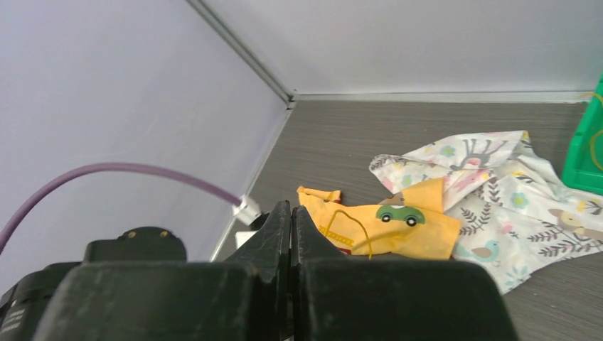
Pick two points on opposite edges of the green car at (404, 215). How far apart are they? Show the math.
True size ≈ 8.5 cm
Opposite edges: (377, 211), (424, 218)
Size in the image = √((424 - 377)² + (218 - 211)²) = 48 px
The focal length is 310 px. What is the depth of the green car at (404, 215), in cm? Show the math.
Depth = focal length · true size / size in the image = 310 · 8.5 / 48 = 54.9 cm
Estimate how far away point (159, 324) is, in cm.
3.1
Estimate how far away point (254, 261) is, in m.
0.08
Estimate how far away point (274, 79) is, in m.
0.95
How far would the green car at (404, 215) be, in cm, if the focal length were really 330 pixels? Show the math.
Depth = focal length · true size / size in the image = 330 · 8.5 / 48 = 58.4 cm
